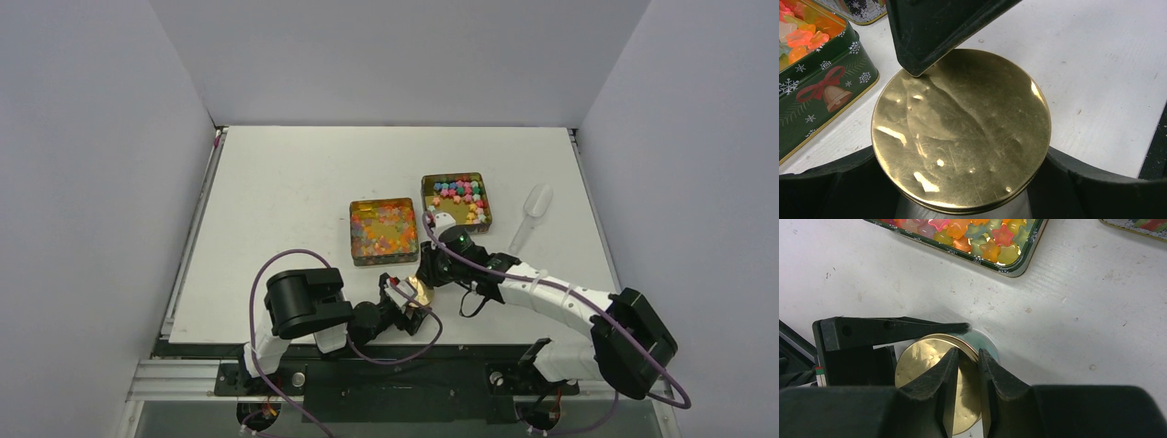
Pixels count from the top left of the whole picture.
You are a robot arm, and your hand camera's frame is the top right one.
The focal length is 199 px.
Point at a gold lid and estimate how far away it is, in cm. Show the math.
Pixel: (962, 132)
Opposite edges: (880, 165), (1046, 103)
Span in the image = √((1046 - 880)² + (165 - 103)²) = 177 px
True span ≈ 7.7 cm
Depth = focal length × true span / span in the image = 199 × 7.7 / 177 = 8.7 cm
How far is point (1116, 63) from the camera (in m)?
0.199
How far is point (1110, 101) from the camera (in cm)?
17.5
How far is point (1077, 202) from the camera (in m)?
0.066
